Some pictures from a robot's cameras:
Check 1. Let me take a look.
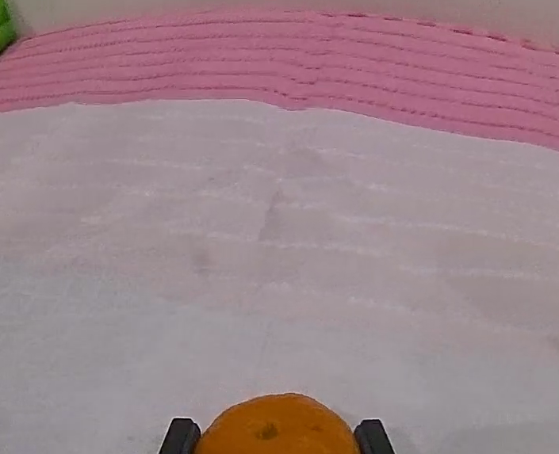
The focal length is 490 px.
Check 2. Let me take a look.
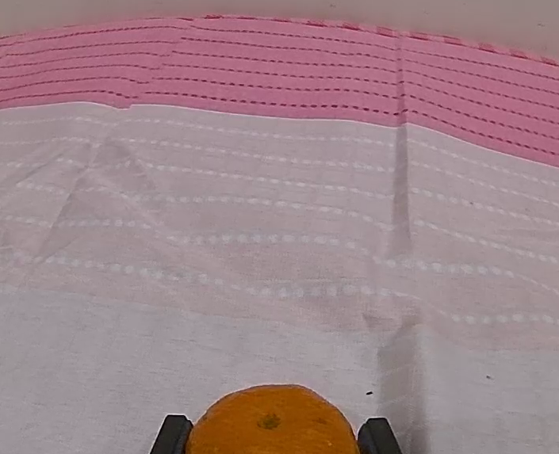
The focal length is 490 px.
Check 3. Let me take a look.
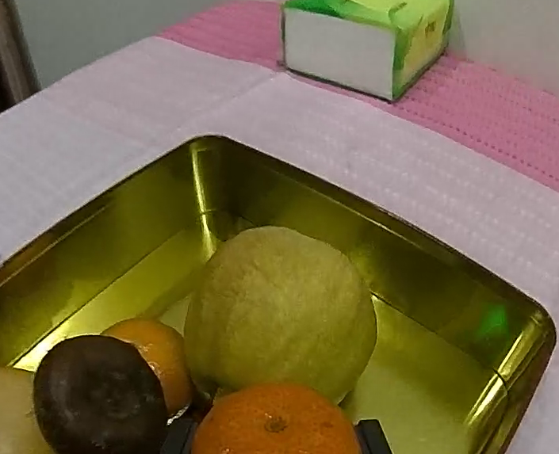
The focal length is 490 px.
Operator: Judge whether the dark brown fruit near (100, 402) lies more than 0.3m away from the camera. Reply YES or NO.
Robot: NO
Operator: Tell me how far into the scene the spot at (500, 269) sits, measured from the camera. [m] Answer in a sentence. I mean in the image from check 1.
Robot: Looking through the camera, the spot at (500, 269) is about 0.161m away.
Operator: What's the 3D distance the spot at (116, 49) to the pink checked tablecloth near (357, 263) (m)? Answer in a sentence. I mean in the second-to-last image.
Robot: As the crow flies, the spot at (116, 49) to the pink checked tablecloth near (357, 263) is 0.252m.
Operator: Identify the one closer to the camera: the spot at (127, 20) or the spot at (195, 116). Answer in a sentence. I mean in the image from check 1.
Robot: Between the spot at (195, 116) and the spot at (127, 20), the nearer to the camera turns out to be the spot at (195, 116).
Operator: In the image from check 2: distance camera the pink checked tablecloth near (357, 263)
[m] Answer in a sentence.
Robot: Measured from the camera, the pink checked tablecloth near (357, 263) is 0.166m away.
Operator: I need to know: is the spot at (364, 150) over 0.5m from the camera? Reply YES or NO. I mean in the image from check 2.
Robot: NO
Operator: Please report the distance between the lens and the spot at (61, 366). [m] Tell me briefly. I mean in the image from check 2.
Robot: The spot at (61, 366) is at a depth of 0.134m.
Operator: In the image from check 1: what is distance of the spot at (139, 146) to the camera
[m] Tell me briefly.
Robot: The camera depth at the spot at (139, 146) is 0.231m.
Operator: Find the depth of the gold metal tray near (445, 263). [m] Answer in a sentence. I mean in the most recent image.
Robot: The z-distance from the camera to the gold metal tray near (445, 263) is 0.171m.
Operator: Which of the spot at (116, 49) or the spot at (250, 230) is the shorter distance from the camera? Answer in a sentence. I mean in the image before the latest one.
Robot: For the spot at (116, 49) versus the spot at (250, 230), closer to the camera is the spot at (250, 230).
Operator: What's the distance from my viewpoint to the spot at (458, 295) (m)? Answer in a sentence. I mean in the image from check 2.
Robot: From where the picture was taken, the spot at (458, 295) is about 0.156m away.
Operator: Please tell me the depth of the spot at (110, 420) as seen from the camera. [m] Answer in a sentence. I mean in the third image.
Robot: The estimated depth of the spot at (110, 420) from the camera is 0.117m.
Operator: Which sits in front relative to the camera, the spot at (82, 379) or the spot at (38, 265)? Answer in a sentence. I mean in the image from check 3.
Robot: Between the spot at (82, 379) and the spot at (38, 265), the one that comes first in depth is the spot at (82, 379).
